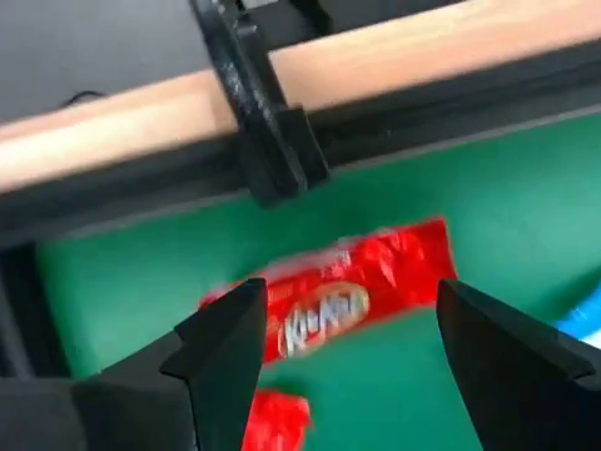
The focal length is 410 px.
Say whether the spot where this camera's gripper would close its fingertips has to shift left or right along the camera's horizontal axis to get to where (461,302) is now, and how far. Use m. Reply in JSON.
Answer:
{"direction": "right", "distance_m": 0.021}

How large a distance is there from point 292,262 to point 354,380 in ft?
0.181

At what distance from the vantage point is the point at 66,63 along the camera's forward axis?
160 millimetres

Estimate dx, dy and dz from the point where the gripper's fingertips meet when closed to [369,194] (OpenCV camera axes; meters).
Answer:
(0.010, -0.031, 0.039)

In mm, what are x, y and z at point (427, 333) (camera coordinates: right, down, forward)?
(49, 42, 153)

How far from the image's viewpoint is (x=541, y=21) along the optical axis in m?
0.123

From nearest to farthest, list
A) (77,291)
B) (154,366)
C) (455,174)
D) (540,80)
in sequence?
(154,366), (540,80), (455,174), (77,291)

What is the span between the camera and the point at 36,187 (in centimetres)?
14.5

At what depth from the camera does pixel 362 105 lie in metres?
0.131

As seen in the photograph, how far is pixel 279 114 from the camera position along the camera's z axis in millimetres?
123

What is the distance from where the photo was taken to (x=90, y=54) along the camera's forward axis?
159 mm

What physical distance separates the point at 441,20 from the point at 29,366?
0.634 ft

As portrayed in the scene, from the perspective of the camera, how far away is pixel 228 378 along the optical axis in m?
0.075

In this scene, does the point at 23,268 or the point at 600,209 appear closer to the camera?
the point at 600,209

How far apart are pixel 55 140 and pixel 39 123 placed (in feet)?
0.044

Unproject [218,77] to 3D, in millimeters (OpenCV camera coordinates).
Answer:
(-23, -41, 114)

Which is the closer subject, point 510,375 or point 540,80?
point 510,375

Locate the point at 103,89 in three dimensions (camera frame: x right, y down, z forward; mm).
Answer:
(-76, -52, 160)

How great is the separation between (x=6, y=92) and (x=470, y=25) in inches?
6.77

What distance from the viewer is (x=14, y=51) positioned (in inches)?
6.35

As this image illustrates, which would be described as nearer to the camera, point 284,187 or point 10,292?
point 284,187

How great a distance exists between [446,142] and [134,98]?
4.17 inches

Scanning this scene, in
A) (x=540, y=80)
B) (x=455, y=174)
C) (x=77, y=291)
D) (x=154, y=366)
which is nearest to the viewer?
(x=154, y=366)

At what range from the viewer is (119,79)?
6.25 inches

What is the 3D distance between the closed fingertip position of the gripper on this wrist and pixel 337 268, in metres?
0.027

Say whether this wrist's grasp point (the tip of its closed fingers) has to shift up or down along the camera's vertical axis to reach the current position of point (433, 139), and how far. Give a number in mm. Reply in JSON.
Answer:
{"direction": "up", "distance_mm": 48}

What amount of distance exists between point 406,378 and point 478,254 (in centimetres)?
5.5
